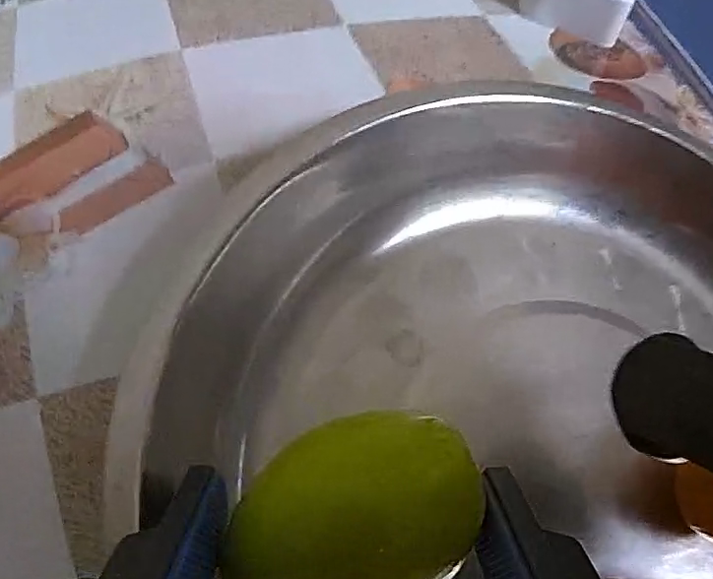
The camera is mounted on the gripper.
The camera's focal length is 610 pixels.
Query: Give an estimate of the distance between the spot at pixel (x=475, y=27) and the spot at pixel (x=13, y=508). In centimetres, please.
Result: Somewhere around 24.5 centimetres.
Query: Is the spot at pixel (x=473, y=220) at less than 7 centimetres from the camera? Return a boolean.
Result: False
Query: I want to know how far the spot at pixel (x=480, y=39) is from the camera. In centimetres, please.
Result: It's roughly 23.6 centimetres from the lens.
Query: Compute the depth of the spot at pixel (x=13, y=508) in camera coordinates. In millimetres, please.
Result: It's roughly 130 millimetres from the lens.
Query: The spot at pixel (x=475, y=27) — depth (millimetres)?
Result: It's roughly 240 millimetres from the lens.
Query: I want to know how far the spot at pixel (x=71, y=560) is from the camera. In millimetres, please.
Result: 127 millimetres.
